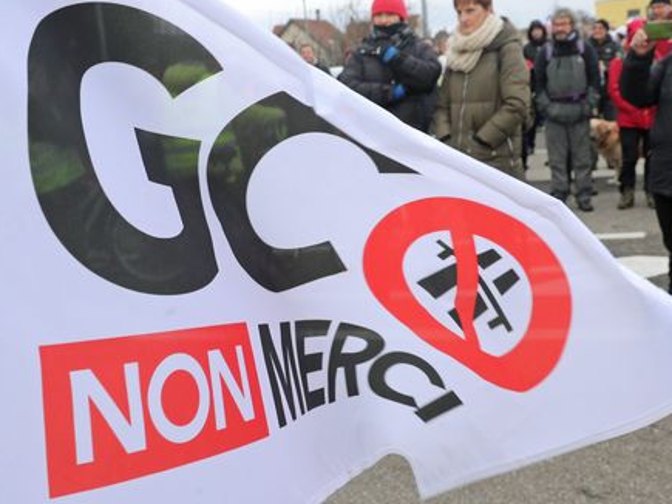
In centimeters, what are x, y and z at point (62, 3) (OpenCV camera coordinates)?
(-51, -46, 164)

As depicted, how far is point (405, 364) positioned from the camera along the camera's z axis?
196cm

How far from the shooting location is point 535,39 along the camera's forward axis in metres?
9.93

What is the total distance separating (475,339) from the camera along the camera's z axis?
200cm

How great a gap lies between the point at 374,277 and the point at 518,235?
35 centimetres

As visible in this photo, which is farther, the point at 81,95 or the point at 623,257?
the point at 623,257

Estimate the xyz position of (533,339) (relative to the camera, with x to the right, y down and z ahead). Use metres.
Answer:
(0.45, 0.20, 2.03)

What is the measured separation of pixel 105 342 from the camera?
1663 millimetres

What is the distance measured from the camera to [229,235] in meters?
1.84

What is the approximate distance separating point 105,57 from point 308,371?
2.52 ft

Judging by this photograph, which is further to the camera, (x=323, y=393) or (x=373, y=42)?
(x=373, y=42)

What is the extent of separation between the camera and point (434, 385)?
1.96m

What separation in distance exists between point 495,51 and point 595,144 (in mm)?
5146

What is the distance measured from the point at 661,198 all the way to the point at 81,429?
10.8ft

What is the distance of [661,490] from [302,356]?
71.9 inches

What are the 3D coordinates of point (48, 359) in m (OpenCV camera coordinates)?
(-0.52, 0.19, 1.59)

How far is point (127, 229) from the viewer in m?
1.71

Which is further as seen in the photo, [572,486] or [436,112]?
[436,112]

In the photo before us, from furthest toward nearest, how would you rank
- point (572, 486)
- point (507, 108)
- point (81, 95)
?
point (507, 108) > point (572, 486) > point (81, 95)

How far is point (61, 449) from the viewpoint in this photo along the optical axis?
158 cm

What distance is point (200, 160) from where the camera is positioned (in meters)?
1.80

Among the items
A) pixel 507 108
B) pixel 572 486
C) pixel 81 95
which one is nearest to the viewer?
pixel 81 95

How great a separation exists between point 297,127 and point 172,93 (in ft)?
0.92
